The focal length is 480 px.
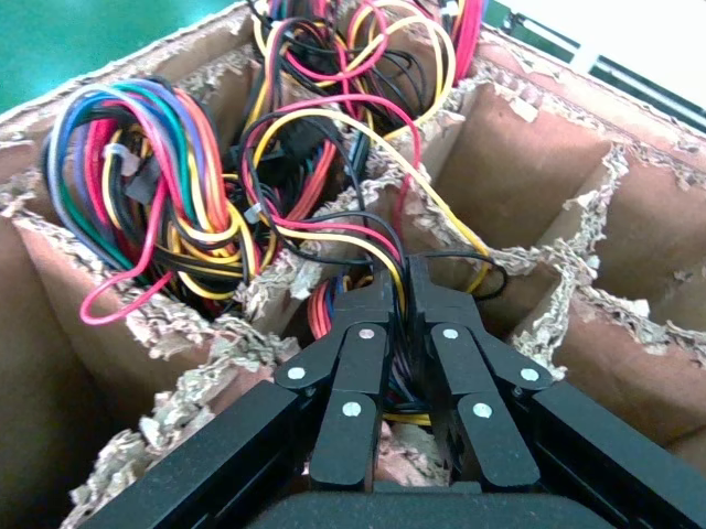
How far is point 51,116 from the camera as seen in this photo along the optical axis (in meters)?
0.157

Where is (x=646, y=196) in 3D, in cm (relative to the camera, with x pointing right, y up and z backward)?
(14.8, 3.4, -23.5)

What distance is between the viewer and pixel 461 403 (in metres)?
0.095

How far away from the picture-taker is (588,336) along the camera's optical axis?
0.593 ft

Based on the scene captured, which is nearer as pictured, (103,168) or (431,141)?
(103,168)

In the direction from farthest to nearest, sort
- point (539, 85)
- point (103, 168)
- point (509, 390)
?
point (539, 85) > point (103, 168) > point (509, 390)

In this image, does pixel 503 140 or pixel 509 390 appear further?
pixel 503 140

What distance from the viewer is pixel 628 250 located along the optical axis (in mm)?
259

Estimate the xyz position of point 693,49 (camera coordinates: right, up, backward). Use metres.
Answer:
(0.770, 0.488, -1.049)

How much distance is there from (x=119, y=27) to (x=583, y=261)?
195.3 cm

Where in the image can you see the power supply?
(346,304)

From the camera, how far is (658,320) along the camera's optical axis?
10.02 inches

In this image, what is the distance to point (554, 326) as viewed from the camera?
155 mm

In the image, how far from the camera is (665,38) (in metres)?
1.054

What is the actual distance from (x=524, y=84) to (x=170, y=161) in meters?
0.186

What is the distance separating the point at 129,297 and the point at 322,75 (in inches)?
4.46

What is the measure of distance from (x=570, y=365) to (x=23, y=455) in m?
0.233

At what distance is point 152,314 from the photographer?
0.463ft
